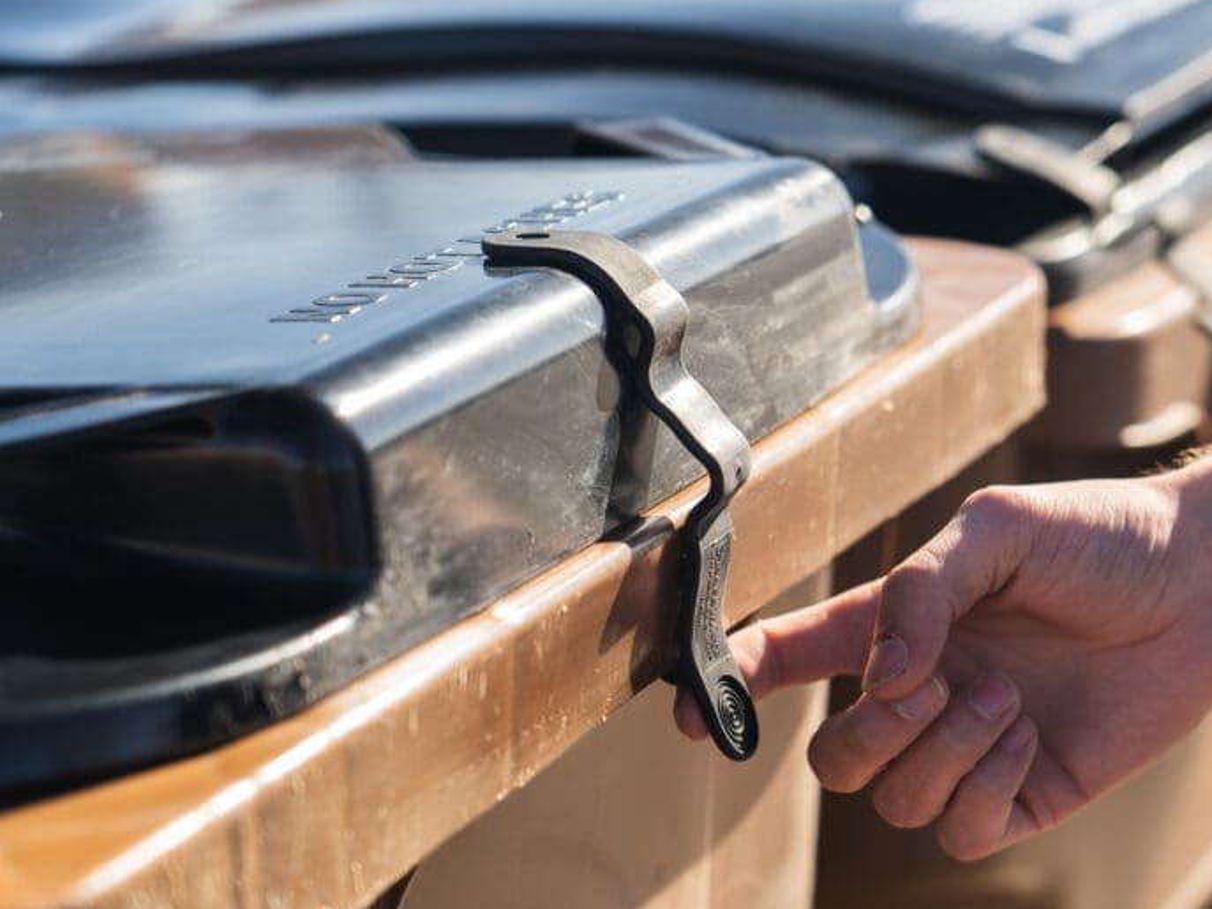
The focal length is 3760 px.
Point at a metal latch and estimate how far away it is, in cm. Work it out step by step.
Position in the image: (692, 426)
Endpoints: (598, 233), (757, 743)
Size in pixels = √((757 - 598)² + (743 - 233)²) = 534 px
Actual size ≈ 15.5 cm
Depth = focal length · actual size / size in pixels = 3760 · 15.5 / 534 = 109.1 cm
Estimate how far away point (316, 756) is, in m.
0.946
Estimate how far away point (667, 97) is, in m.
1.491
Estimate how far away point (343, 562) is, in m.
0.987
